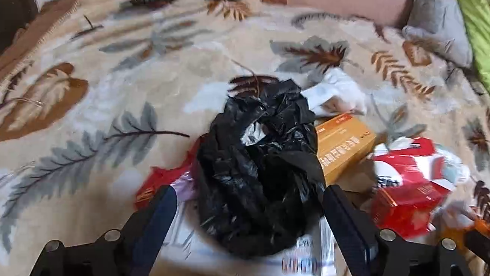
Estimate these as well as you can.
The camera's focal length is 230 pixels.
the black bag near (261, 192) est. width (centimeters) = 7.6
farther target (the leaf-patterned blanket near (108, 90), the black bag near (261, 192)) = leaf-patterned blanket
